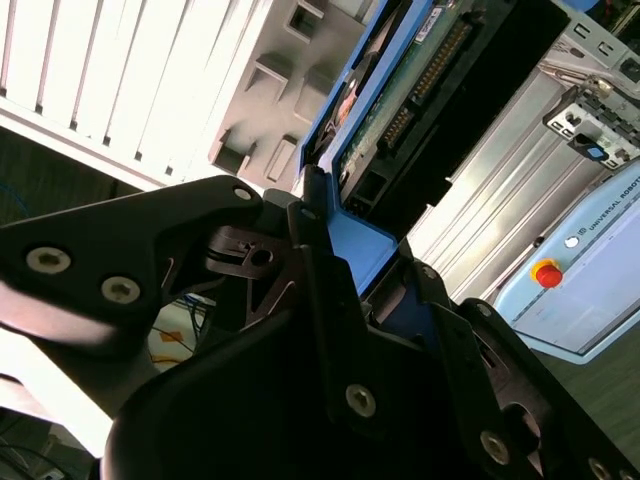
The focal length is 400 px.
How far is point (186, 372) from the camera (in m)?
0.064
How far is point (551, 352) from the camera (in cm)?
61.1
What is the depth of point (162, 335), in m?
1.539
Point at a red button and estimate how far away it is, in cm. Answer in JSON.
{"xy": [547, 275], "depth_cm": 49.7}
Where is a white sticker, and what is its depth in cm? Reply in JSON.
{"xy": [423, 32], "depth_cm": 13.1}
